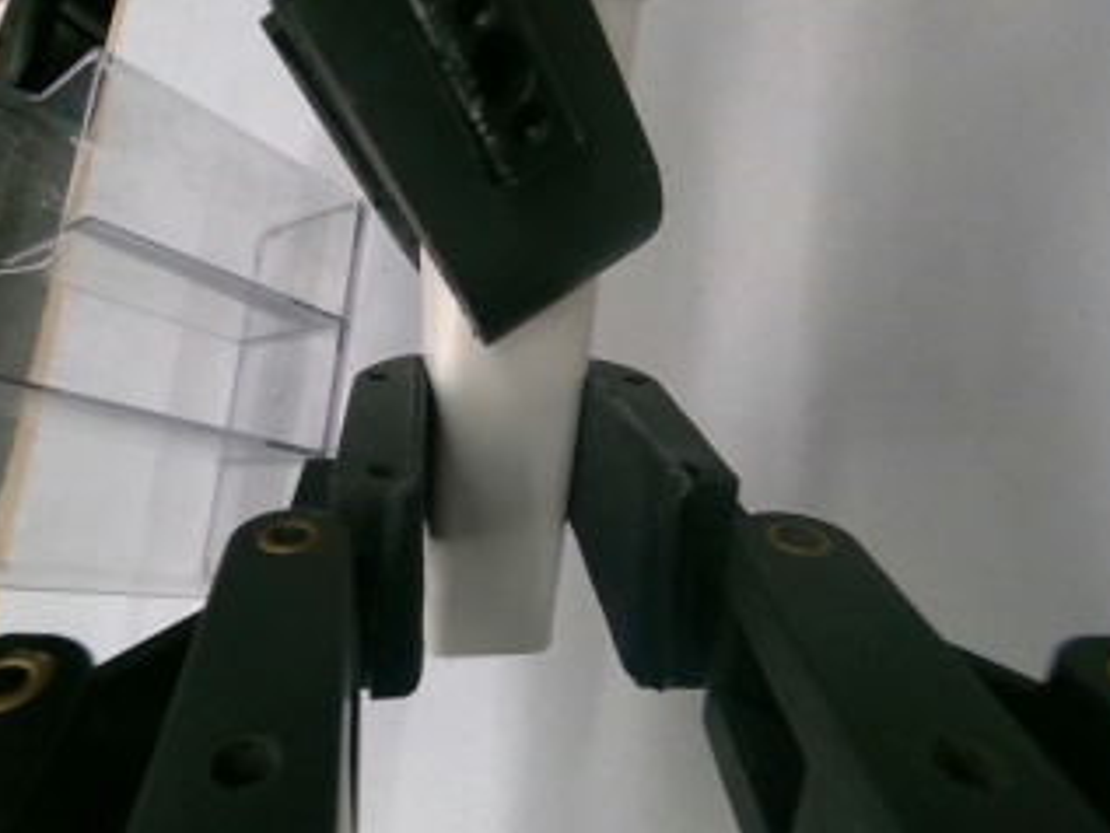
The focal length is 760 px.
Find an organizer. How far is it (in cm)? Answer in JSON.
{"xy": [106, 400], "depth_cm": 17.7}
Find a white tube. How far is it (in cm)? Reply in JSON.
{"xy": [505, 386], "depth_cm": 9.2}
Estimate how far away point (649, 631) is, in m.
0.08
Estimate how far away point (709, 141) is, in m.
0.17
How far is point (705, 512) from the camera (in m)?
0.08
